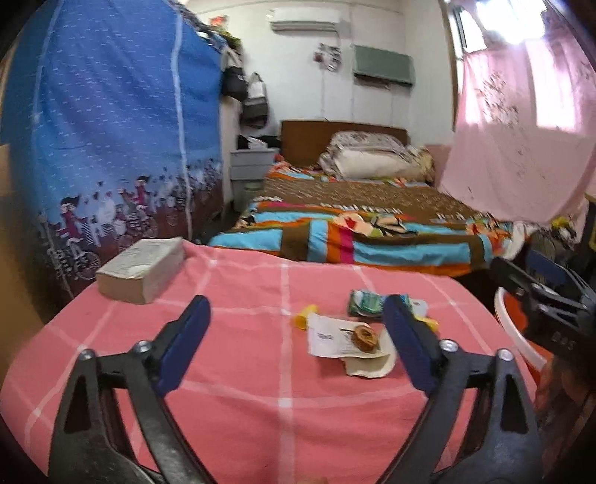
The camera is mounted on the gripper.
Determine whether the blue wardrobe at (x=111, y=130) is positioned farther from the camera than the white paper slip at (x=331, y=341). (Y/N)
Y
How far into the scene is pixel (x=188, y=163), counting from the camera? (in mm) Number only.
1073
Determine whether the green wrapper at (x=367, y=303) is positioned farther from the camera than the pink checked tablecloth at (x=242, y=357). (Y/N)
Y
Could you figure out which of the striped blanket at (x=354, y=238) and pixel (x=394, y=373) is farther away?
striped blanket at (x=354, y=238)
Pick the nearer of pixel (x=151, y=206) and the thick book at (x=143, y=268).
thick book at (x=143, y=268)
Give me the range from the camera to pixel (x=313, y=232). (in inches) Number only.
22.0
